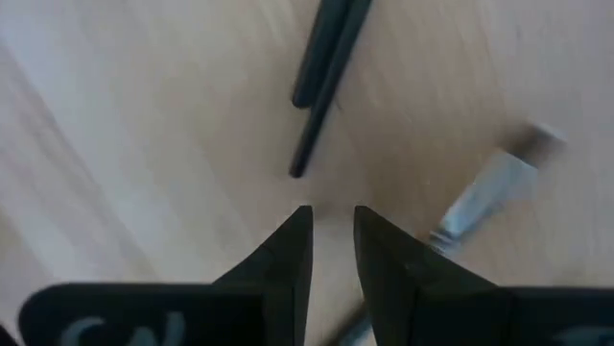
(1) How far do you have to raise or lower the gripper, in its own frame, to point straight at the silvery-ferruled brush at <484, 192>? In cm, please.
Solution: up: 1.6 cm
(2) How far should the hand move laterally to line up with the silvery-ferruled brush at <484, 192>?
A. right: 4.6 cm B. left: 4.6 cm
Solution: A
